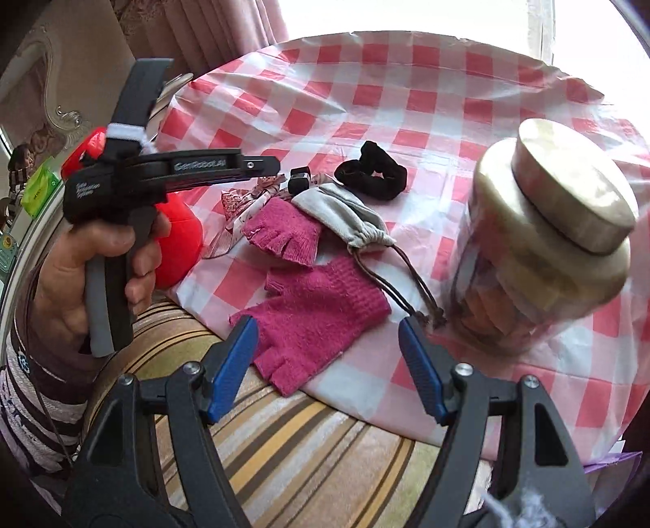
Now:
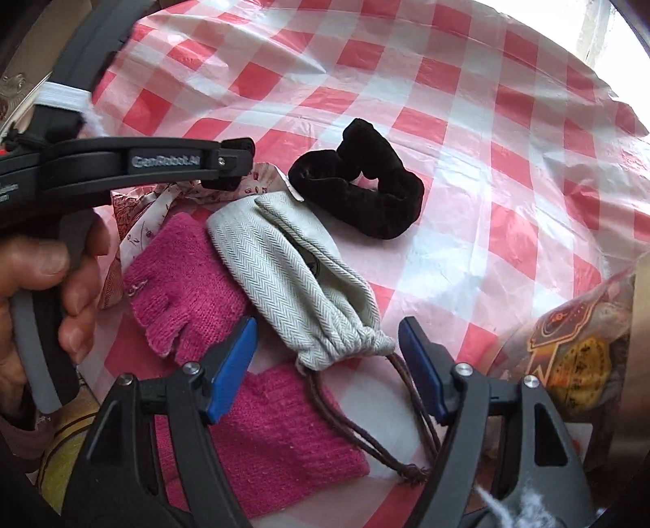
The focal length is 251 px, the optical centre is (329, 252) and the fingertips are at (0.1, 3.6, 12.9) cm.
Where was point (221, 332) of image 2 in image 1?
[309, 241]
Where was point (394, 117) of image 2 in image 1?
[393, 136]
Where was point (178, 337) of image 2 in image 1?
[285, 245]
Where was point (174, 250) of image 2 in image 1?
[276, 213]
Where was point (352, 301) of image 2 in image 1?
[371, 222]
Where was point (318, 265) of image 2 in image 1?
[354, 209]
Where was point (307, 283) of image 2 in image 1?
[349, 214]
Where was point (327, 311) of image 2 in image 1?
[360, 223]
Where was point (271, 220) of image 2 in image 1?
[328, 193]
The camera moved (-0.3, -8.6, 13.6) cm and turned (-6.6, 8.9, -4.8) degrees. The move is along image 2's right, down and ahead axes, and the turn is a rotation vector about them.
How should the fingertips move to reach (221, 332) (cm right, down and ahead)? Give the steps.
Match in image 1: (309, 241)
Lens distortion: too large to triangulate
Estimated depth ≈ 11.5 cm
Right of the camera ≈ -5.5 cm
Down from the camera ≈ 4.1 cm
Offset = (right, down, depth) - fingertips = (-5.5, 4.1, 11.5) - (0.1, 3.6, 12.9) = (-5.6, 0.5, -1.4) cm
Between the fingers? no
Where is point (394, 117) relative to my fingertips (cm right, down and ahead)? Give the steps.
Match in image 1: (393, 136)
Lens distortion: too large to triangulate
Estimated depth ≈ 24.0 cm
Right of the camera ≈ 7.2 cm
Down from the camera ≈ -14.8 cm
Offset = (right, down, depth) - fingertips = (7.2, -14.8, 24.0) - (0.1, 3.6, 12.9) = (7.1, -18.4, 11.1) cm
Between the fingers? no
